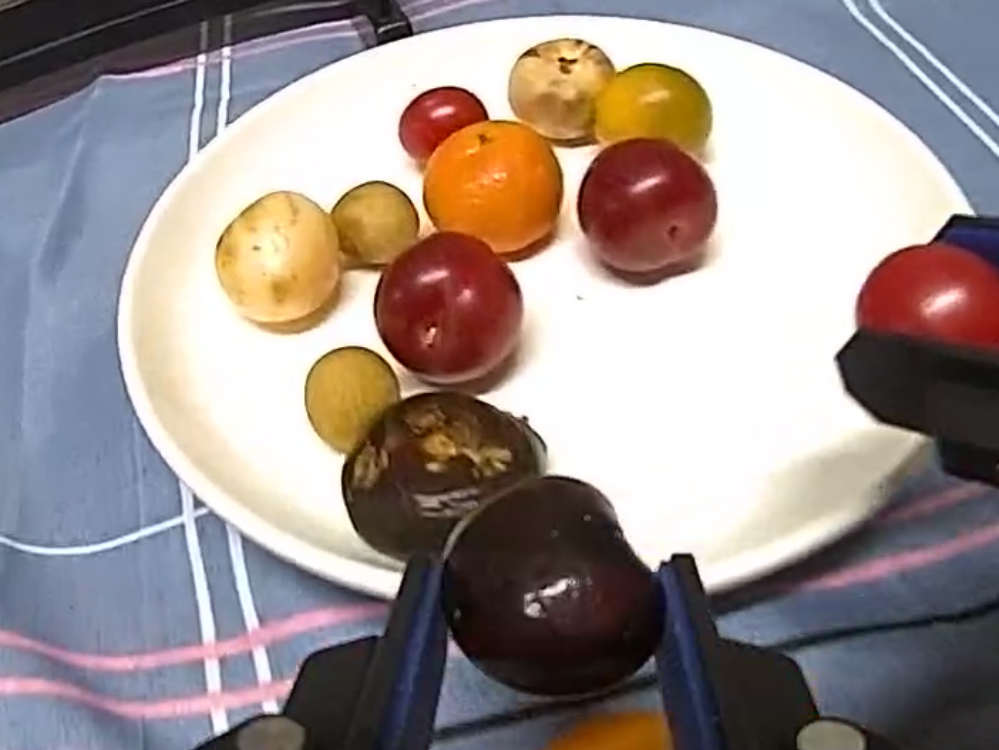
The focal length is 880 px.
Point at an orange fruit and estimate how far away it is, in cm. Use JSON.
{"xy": [494, 180], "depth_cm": 25.9}
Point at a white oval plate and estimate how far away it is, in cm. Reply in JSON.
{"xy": [692, 397], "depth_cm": 23.6}
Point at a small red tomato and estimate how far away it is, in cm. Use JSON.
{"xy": [945, 295], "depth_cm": 13.1}
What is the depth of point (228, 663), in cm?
18.9
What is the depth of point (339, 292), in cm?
26.7
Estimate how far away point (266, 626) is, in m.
0.19
